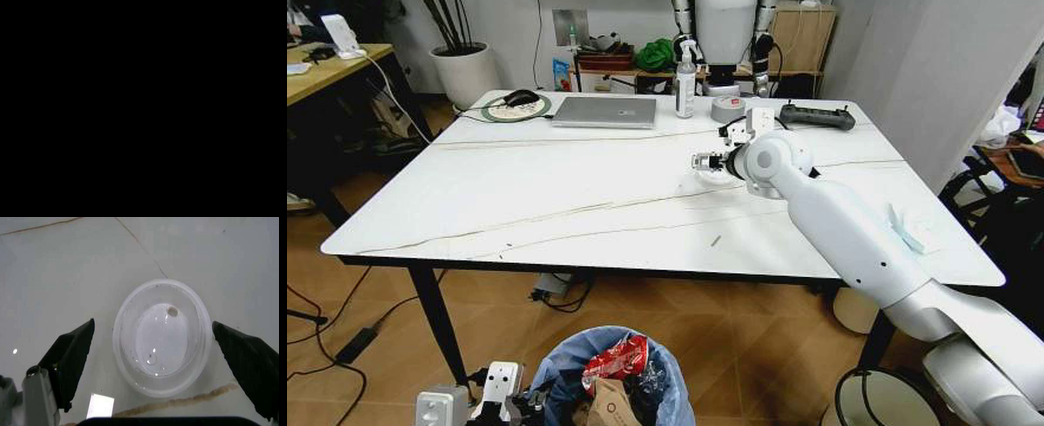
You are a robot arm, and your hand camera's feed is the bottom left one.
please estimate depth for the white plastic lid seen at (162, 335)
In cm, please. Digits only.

15.4

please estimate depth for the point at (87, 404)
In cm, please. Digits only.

14.1

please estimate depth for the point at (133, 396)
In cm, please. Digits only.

13.6

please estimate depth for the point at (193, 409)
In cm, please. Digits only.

12.2

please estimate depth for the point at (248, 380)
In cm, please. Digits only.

8.4

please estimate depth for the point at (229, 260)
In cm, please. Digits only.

17.4

